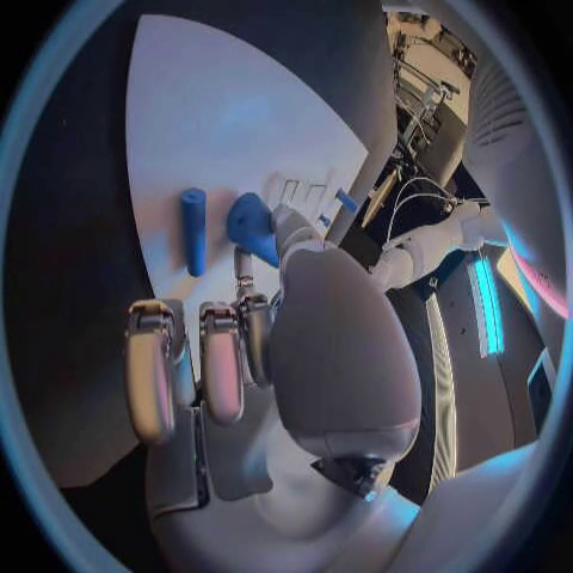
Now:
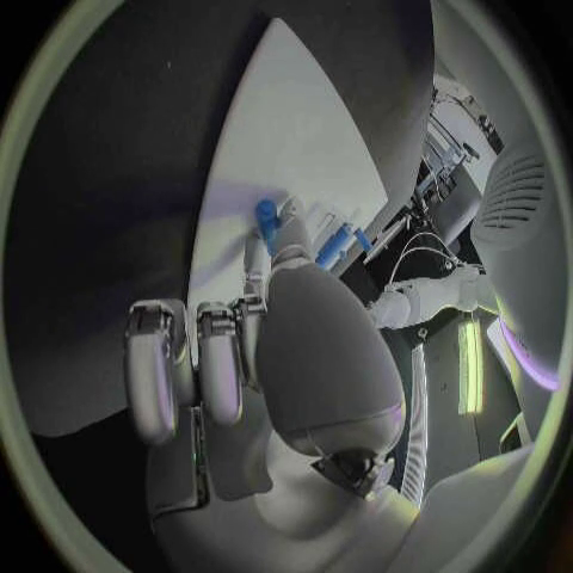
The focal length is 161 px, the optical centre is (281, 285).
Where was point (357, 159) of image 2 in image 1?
[309, 112]
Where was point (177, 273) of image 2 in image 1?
[140, 298]
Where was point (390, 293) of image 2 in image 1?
[390, 251]
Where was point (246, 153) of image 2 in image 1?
[160, 155]
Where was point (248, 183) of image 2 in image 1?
[176, 183]
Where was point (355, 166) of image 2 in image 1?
[309, 121]
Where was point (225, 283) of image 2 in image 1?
[195, 291]
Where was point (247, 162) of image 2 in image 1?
[165, 164]
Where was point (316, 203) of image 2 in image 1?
[273, 175]
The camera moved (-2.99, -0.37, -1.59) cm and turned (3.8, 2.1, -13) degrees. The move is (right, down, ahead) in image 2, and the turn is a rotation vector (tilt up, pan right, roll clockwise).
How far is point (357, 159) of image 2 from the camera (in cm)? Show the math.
Same point in image 1: (309, 112)
Lens distortion: too large to triangulate
Depth ≈ 13.1 cm
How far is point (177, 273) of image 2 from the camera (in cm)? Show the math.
Same point in image 1: (140, 298)
Lens distortion: too large to triangulate
Depth ≈ 10.3 cm
